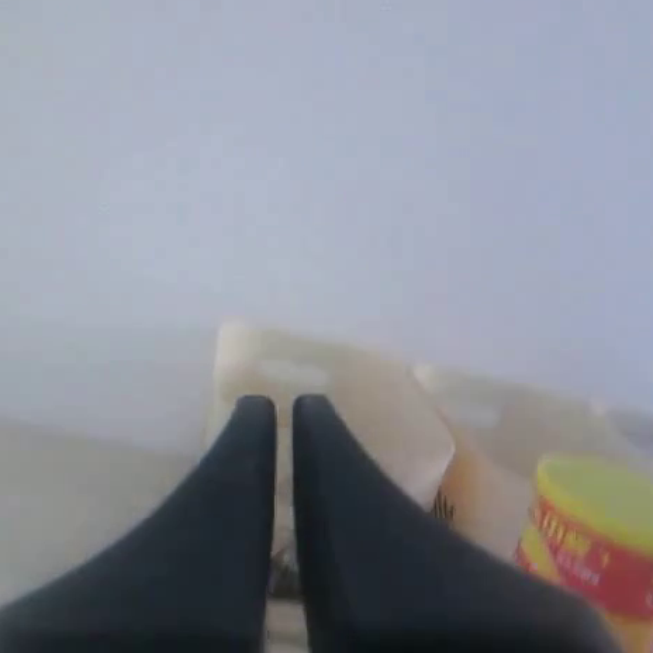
Q: Distance of the yellow tube from the gripper fingertips?
A: 8.5 inches
